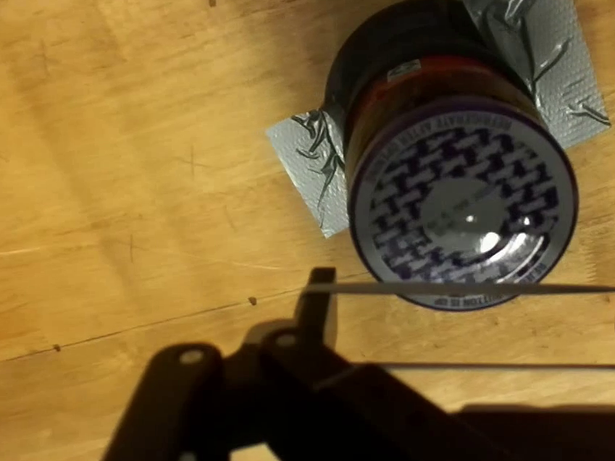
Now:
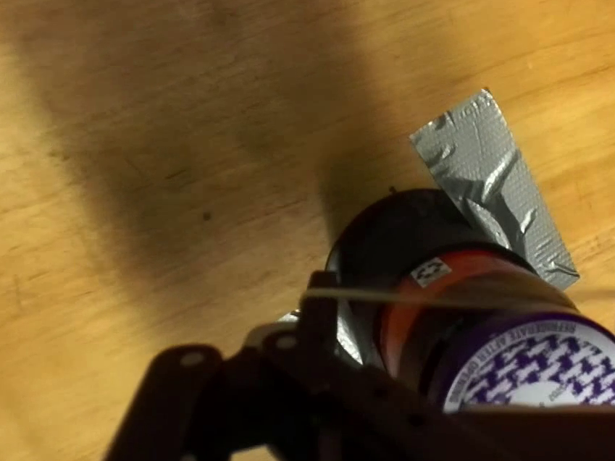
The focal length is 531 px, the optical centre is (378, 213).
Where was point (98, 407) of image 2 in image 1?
[116, 178]
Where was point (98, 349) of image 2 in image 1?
[114, 124]
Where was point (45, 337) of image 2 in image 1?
[69, 105]
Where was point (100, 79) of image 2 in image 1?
out of view
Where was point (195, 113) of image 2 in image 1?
out of view
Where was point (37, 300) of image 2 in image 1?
[60, 68]
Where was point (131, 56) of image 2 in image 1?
out of view
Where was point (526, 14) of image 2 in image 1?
out of view
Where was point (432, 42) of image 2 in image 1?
out of view
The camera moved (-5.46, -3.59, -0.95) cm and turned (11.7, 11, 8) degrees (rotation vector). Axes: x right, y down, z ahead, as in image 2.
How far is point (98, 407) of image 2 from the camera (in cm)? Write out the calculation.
Match in image 1: (116, 178)
Lens distortion: small
Corrected for the turn = (116, 178) rotated by (-11.7, -11, -8) degrees = (-26, 340)
Parallax in x = -26 - 98 = -124 px
Pixels from centre = -26 - 378 = -404 px
Depth = (focal length * move right - pixels from centre * move ahead) / parallax = (531 * (-5.46) - (-404) * (-0.95)) / (-124) = (-2899.26 - 383.8) / (-124) = -3283.06 / (-124) = 26.5 cm
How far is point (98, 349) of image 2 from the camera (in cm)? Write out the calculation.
Match in image 1: (114, 124)
Lens distortion: small
Corrected for the turn = (114, 124) rotated by (-11.7, -11, -8) degrees = (-30, 279)
Parallax in x = -30 - 98 = -128 px
Pixels from centre = -30 - 378 = -408 px
Depth = (focal length * move right - pixels from centre * move ahead) / parallax = (531 * (-5.46) - (-408) * (-0.95)) / (-128) = (-2899.26 - 387.6) / (-128) = -3286.86 / (-128) = 25.7 cm
